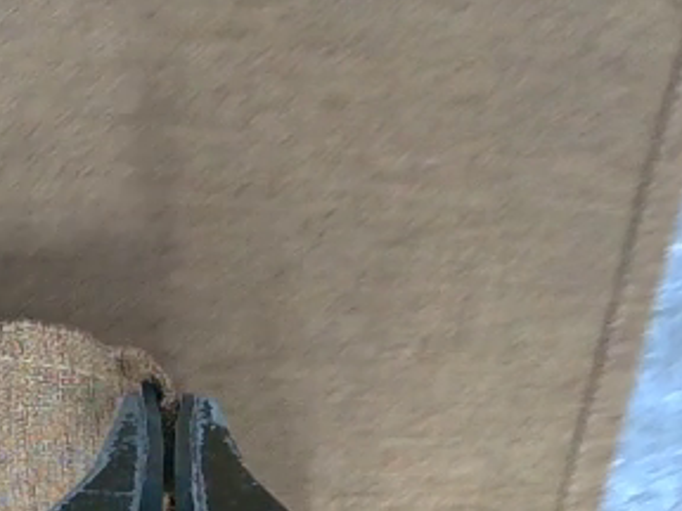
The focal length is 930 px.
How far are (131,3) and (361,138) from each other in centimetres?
5.2

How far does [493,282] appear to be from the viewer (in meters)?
0.21

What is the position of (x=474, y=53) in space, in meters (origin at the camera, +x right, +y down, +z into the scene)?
(0.026, -0.040, 0.191)

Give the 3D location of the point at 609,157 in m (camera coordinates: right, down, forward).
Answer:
(0.056, -0.020, 0.207)

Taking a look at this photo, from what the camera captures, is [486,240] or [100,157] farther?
[486,240]

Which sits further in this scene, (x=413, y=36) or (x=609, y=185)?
(x=609, y=185)

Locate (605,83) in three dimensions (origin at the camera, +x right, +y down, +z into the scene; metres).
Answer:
(0.053, -0.035, 0.202)

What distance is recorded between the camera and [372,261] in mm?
195

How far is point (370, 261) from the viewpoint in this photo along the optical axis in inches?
7.66

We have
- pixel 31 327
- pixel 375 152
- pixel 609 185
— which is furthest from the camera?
pixel 609 185

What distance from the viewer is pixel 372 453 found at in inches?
8.13

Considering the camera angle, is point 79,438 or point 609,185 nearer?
point 79,438

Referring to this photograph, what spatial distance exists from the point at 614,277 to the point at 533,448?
4.2 cm

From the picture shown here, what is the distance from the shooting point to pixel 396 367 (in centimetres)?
20.3

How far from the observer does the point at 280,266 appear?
188 millimetres

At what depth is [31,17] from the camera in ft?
0.53

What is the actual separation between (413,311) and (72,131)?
0.08 metres

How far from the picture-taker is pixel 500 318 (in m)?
0.21

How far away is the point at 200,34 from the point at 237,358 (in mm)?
65

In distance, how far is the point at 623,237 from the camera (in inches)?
8.41

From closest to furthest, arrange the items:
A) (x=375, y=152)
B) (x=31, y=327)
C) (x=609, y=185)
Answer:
(x=31, y=327), (x=375, y=152), (x=609, y=185)

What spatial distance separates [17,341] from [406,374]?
0.273 feet

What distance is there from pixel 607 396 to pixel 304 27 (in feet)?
0.36
